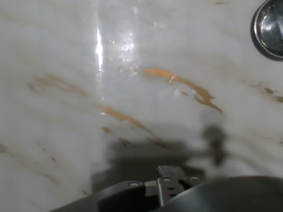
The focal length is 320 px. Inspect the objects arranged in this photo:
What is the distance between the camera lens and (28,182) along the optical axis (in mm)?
390

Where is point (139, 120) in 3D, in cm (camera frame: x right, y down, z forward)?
(-0.2, 1.8, 39.9)

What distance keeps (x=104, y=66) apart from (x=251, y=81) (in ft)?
0.603

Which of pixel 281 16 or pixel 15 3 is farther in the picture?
pixel 281 16

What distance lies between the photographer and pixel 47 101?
0.387 metres

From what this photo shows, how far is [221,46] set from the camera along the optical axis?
1.323 ft

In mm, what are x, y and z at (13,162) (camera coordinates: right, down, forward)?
(-160, 70, 387)

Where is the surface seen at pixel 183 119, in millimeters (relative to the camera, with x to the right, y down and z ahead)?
(53, 17, 404)

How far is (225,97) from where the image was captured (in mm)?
407

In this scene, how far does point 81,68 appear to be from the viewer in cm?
38.9

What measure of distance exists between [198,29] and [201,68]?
48mm

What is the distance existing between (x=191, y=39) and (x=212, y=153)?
0.146m

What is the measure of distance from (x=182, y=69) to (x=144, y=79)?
0.166 feet

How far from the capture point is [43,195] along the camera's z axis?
15.43 inches

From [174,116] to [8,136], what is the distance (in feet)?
0.684

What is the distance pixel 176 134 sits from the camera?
404mm

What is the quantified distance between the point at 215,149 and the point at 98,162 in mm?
148

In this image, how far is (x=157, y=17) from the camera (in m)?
0.395

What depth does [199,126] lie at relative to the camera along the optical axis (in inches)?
15.99
